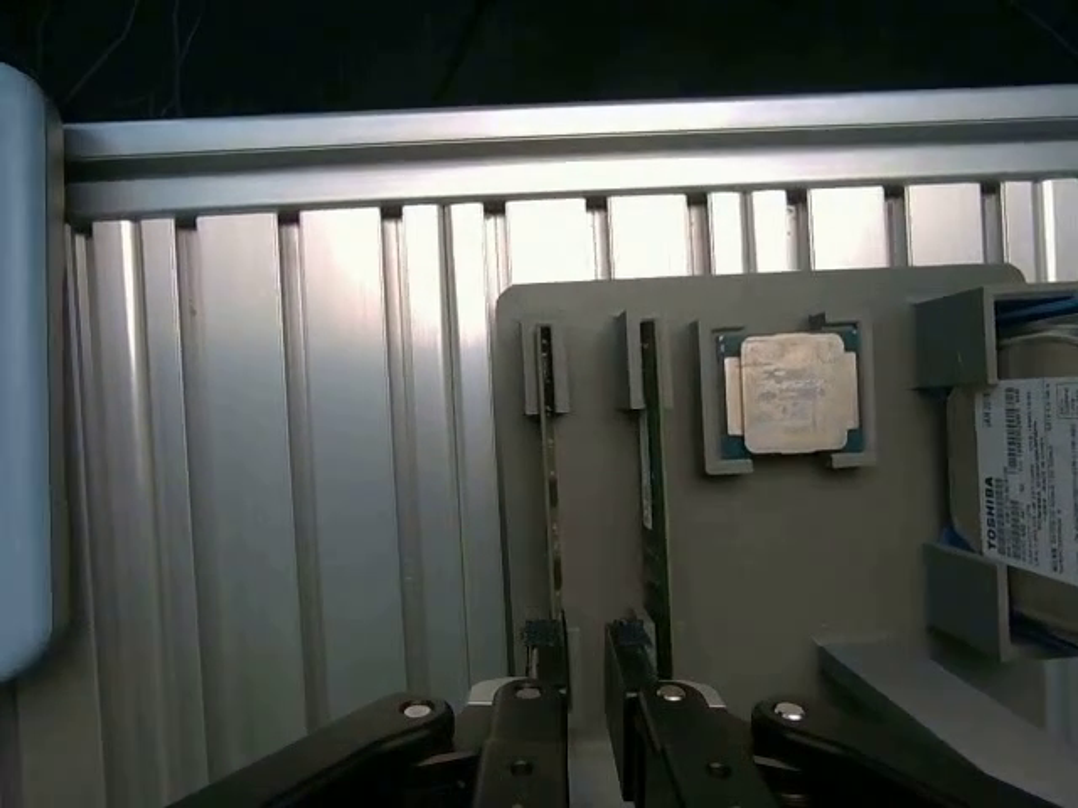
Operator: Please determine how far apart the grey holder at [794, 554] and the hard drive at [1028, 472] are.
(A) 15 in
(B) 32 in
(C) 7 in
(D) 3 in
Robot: D
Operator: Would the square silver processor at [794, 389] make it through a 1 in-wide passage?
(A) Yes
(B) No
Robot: B
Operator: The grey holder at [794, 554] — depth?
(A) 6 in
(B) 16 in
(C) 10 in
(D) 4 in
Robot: C
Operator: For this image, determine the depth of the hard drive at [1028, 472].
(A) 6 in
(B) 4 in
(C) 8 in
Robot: C
